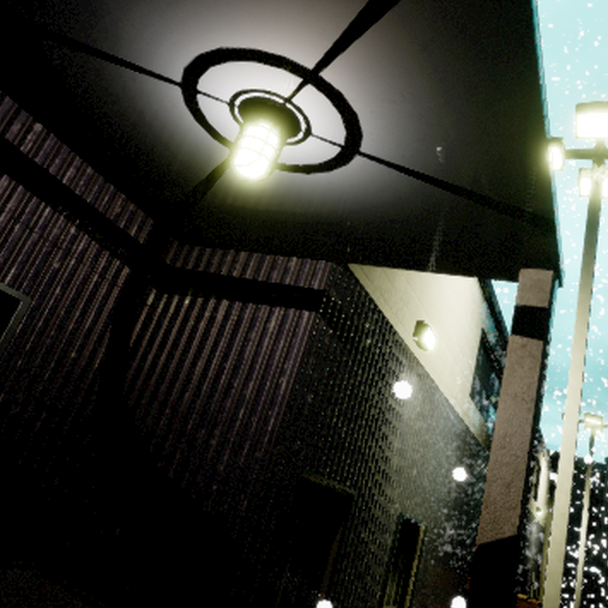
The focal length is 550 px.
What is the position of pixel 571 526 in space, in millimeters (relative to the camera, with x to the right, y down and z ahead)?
(27506, 22398, 62184)

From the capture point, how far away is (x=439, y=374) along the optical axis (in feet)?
30.3

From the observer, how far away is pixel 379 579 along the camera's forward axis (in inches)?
305

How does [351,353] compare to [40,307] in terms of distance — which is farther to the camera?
[351,353]

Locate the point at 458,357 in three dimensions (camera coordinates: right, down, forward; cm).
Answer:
(275, 88, 1023)

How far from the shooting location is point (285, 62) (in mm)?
2899

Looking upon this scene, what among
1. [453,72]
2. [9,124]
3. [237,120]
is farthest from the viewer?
[9,124]

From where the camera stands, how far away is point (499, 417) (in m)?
4.01

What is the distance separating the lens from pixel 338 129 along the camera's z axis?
11.0ft

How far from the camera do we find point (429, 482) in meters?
9.39

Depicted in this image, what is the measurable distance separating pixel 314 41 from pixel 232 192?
211 cm

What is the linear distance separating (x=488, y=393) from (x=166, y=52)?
1258 centimetres

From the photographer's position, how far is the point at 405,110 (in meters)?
2.99

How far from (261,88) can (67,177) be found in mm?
2570

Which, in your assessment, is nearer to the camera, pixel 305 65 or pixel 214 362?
pixel 305 65

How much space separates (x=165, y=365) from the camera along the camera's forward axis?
5.73m

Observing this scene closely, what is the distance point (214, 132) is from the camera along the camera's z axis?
3809 mm

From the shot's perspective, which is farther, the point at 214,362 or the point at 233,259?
the point at 233,259

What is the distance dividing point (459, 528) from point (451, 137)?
34.2 feet

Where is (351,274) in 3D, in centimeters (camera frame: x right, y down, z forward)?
(50, -34, 580)

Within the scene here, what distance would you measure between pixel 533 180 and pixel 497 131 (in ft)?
1.61

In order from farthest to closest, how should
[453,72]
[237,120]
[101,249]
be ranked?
[101,249] → [237,120] → [453,72]

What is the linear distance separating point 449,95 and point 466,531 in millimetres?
11533
